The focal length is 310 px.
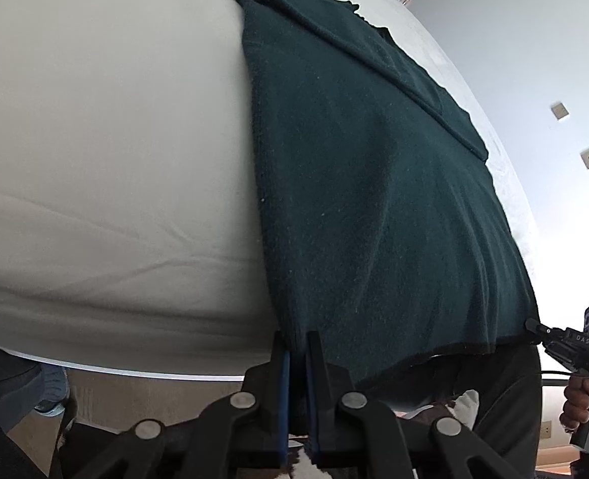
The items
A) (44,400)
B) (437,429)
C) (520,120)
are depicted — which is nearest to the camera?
(437,429)

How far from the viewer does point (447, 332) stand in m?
0.198

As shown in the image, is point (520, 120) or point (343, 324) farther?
point (520, 120)

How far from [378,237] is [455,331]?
0.105 m

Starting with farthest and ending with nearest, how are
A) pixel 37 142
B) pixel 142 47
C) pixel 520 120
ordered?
pixel 520 120
pixel 142 47
pixel 37 142

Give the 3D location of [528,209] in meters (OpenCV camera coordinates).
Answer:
(0.619, -0.090, 0.655)

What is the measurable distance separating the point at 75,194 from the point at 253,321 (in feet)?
0.314

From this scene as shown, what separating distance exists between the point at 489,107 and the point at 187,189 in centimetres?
200.9

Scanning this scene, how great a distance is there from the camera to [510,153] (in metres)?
1.401

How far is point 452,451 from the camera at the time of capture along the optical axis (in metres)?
0.053

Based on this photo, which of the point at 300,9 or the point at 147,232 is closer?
the point at 147,232

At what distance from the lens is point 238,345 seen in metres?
0.134

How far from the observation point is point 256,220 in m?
0.145

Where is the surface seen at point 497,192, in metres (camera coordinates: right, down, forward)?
(0.381, -0.094, 0.492)

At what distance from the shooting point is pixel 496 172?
0.563m

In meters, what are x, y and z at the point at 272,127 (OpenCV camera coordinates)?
(-0.012, -0.062, 0.163)

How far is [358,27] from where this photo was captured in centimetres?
32.5

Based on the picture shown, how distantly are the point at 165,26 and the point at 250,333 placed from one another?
20.2 centimetres

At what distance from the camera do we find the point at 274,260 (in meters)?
0.131

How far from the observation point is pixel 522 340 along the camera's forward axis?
30.4cm

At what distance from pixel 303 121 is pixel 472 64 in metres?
2.155

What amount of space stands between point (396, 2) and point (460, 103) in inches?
34.71

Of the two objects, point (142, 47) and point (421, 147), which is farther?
point (421, 147)
